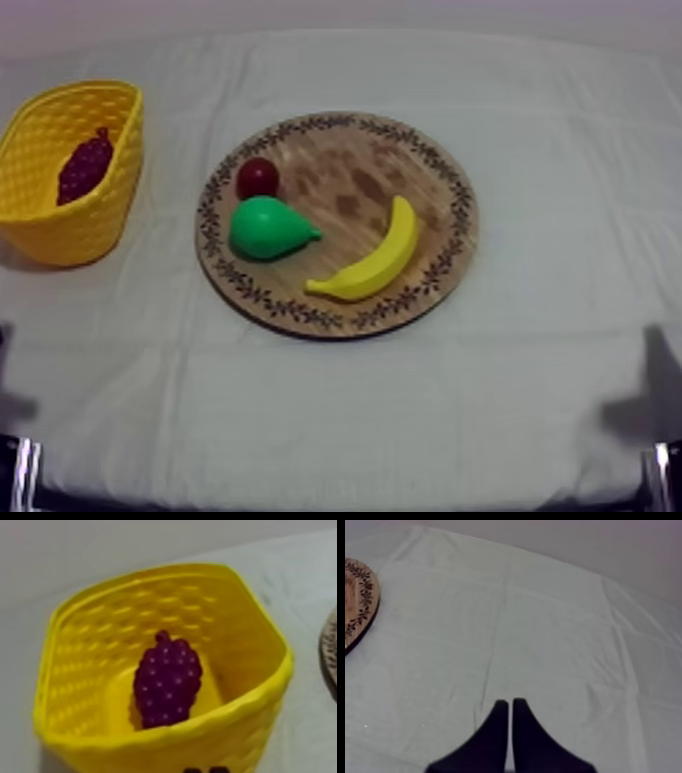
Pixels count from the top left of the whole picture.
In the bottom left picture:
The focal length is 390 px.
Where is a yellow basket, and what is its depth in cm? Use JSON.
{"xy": [109, 761], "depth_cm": 23.9}
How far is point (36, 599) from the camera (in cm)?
64.5
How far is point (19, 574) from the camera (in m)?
0.610
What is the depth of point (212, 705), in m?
0.395
